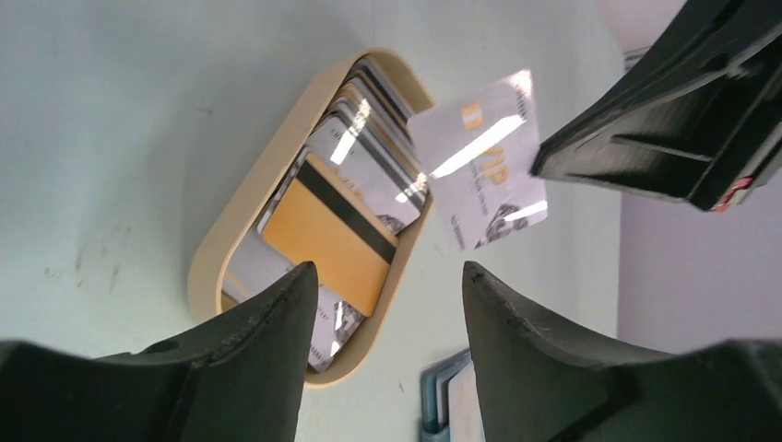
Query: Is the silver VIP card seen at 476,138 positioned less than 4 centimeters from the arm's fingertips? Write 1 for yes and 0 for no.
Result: 0
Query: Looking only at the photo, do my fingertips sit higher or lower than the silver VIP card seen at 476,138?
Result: In the photo, the fingertips appear lower than the silver VIP card seen at 476,138.
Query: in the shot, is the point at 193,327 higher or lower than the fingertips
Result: The point at 193,327 is lower in the shot.
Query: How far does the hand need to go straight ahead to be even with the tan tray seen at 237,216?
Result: 3.6 centimeters in the pointing direction.
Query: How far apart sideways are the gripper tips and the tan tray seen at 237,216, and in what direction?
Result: Looks like 6.9 centimeters left.
